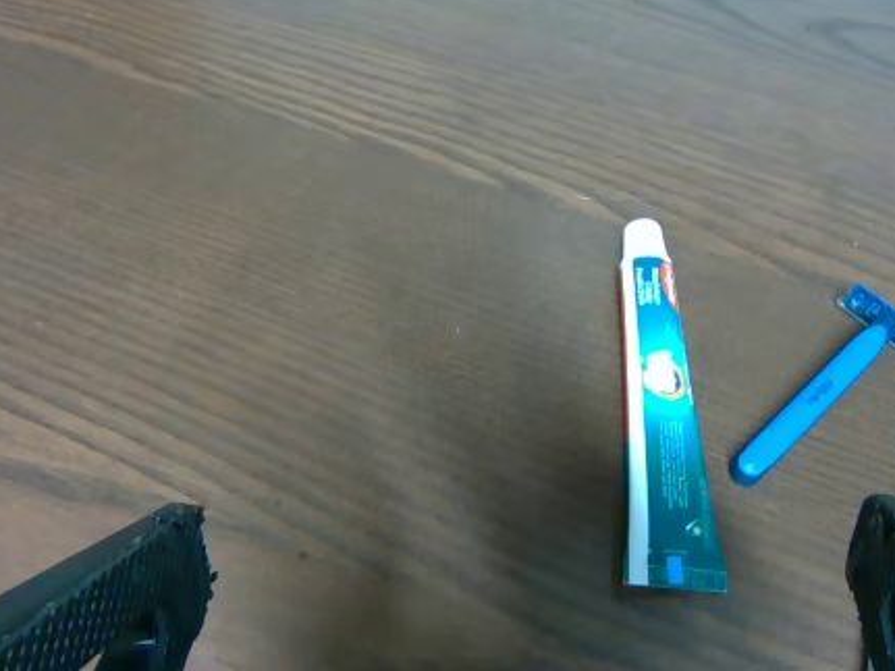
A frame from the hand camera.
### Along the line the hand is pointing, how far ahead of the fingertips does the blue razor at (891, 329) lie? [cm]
17.4 cm

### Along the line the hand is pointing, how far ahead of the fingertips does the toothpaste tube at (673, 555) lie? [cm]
8.2 cm

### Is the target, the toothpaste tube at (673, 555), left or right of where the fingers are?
right

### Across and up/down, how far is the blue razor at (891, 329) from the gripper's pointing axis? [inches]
6.2 in to the right and 2.4 in down

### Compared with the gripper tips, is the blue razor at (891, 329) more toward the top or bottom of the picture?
top

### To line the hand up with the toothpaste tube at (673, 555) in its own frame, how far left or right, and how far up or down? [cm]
5.0 cm to the right and 9.1 cm down

